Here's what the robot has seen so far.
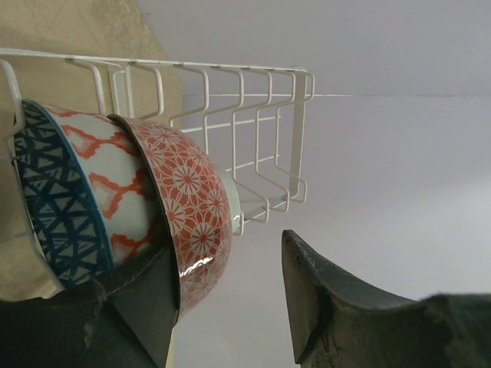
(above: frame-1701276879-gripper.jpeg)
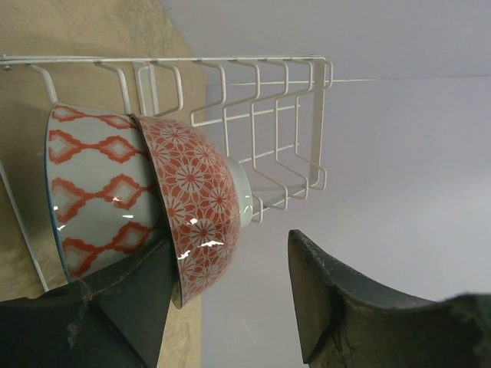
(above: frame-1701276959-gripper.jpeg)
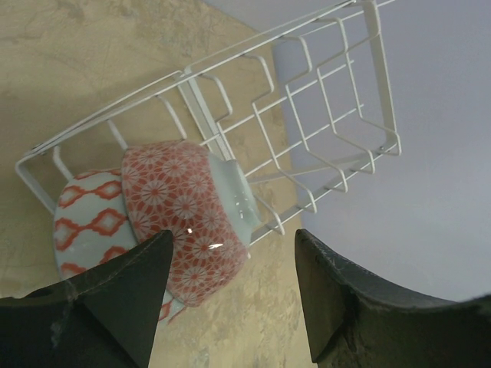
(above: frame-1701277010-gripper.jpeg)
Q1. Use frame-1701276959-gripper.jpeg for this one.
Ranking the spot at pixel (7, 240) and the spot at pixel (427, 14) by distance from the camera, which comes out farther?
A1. the spot at pixel (427, 14)

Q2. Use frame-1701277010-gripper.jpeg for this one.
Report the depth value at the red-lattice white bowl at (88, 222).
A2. 14.4 cm

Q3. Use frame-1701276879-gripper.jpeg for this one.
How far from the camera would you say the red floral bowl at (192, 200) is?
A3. 13.0 cm

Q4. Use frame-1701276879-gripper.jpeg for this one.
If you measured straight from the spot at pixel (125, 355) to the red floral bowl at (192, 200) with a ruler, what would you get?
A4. 6.6 cm

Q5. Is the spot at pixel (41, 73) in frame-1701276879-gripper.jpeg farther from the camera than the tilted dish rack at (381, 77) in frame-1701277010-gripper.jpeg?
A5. no

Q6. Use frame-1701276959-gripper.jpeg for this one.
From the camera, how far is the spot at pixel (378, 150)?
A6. 62.2 cm

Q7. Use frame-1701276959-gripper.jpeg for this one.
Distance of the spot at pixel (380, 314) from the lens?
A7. 4.7 cm

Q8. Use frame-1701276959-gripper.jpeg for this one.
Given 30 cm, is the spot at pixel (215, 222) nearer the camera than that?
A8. yes

